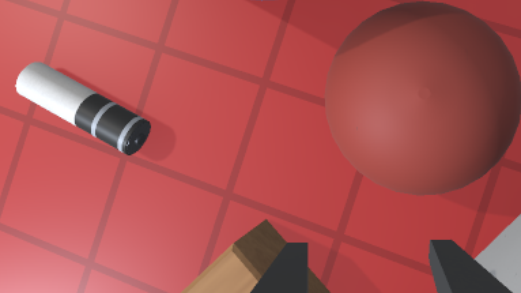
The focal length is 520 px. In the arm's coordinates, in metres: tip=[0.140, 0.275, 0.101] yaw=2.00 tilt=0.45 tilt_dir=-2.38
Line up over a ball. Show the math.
Ball: at (423, 98)
Spot straight below the gripper: (381, 197)
Gap right in the picture ~ 0.013 m
Gap up in the picture ~ 0.033 m
Picture right, in the arm's axes = (cos(yaw), sin(yaw)) = (cos(2.00), sin(2.00)) = (-0.416, 0.909)
Picture up, in the arm's axes = (-sin(yaw), cos(yaw)) = (-0.909, -0.416)
Move = gap right * picture right + gap up * picture up = 0.013 * (-0.416, 0.909) + 0.033 * (-0.909, -0.416) = (-0.035, -0.002) m
Goal = tip + move = (0.140, 0.275) + (-0.035, -0.002) = (0.105, 0.273) m
Distance to move = sqrt((-0.035)**2 + (-0.002)**2) = 0.035 m
Lined up to begin with (within 0.02 m)? 0.035 >= 0.02, so no
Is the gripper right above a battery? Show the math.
Battery: at (83, 108)
Spot straight below the gripper: (381, 197)
Gap right in the picture ~ -0.105 m
Gap up in the picture ~ 0.034 m
Picture right, in the arm's axes = (cos(yaw), sin(yaw)) = (cos(2.00), sin(2.00)) = (-0.416, 0.909)
Picture up, in the arm's axes = (-sin(yaw), cos(yaw)) = (-0.909, -0.416)
Move = gap right * picture right + gap up * picture up = -0.105 * (-0.416, 0.909) + 0.034 * (-0.909, -0.416) = (0.013, -0.110) m
Goal = tip + move = (0.140, 0.275) + (0.013, -0.110) = (0.153, 0.165) m
Distance to move = sqrt(0.013**2 + (-0.110)**2) = 0.111 m
Lined up (within 0.02 m)? 0.111 >= 0.02, so no
